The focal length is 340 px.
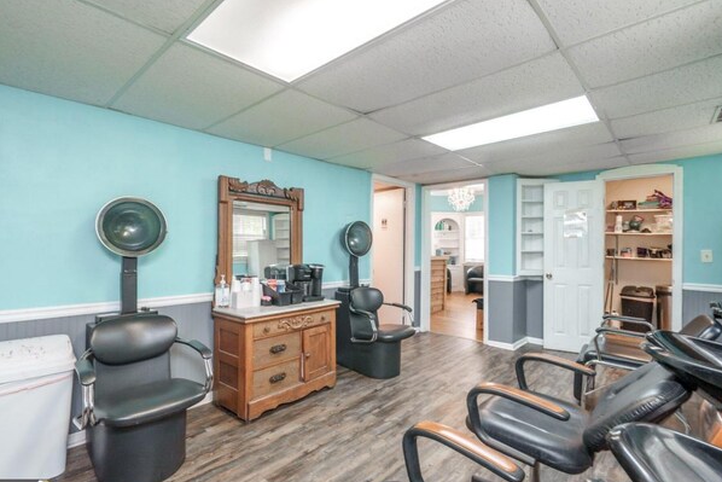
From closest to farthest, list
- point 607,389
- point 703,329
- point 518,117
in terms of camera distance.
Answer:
point 607,389 → point 703,329 → point 518,117

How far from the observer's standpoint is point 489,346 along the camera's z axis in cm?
465

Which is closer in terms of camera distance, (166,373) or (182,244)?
(166,373)

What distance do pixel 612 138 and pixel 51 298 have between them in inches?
178

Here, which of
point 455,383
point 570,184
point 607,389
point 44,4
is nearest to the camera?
point 44,4

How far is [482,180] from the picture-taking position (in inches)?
193

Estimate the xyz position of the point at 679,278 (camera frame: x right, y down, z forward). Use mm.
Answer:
(3535, 419, 3741)

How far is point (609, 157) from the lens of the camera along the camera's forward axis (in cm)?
369

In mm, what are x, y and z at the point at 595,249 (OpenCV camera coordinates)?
(2943, 110, 4240)

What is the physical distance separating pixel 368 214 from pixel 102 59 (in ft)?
10.2

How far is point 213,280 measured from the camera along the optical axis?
3019 mm

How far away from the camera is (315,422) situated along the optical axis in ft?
8.57

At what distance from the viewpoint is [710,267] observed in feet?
11.7

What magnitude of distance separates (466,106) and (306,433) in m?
2.59

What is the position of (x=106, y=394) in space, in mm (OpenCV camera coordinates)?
(-1499, 908, 2027)

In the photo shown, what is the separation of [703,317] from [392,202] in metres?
3.73

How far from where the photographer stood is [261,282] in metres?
3.14

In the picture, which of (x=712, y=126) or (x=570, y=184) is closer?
(x=712, y=126)

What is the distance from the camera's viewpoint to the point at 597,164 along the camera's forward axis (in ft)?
13.1

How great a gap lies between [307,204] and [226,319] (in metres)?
1.53

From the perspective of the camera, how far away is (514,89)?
2.14 m

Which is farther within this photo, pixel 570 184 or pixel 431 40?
pixel 570 184

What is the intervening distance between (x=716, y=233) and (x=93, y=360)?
561 cm
